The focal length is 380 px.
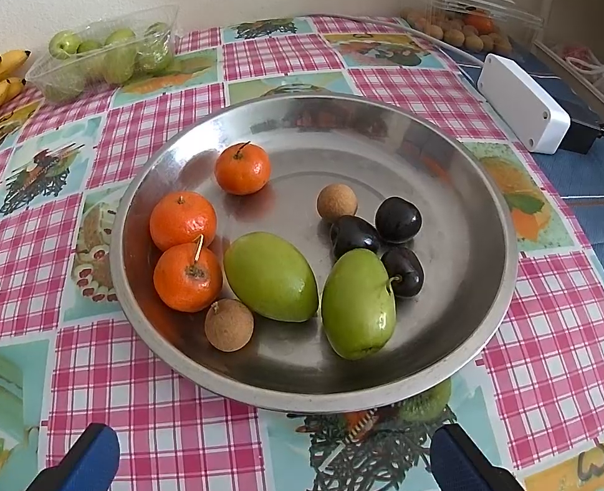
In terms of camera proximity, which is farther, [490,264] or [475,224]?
[475,224]

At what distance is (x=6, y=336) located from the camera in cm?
20.0

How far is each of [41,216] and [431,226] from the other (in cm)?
29.9

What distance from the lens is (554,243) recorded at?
23.6 centimetres

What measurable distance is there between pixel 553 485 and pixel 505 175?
0.228 metres

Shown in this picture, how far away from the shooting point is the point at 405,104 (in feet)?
1.098

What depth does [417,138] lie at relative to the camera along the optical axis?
0.265 m

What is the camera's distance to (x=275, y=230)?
0.796ft

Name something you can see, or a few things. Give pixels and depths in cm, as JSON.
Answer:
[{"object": "checked worktop", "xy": [162, 452], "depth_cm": 15.9}, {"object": "round steel dish", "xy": [474, 215], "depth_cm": 22.7}]

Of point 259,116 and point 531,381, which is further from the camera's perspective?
point 259,116

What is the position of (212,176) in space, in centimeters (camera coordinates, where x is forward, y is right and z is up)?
(26.9, -6.3, 5.2)

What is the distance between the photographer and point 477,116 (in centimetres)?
32.9

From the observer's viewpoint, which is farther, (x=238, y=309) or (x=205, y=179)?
(x=205, y=179)

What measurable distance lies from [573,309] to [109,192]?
0.346 metres

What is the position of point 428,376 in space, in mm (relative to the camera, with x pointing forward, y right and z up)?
(150, 55, -53)

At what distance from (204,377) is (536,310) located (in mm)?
196

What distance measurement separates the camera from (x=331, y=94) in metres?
0.283

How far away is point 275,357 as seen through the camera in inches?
7.44
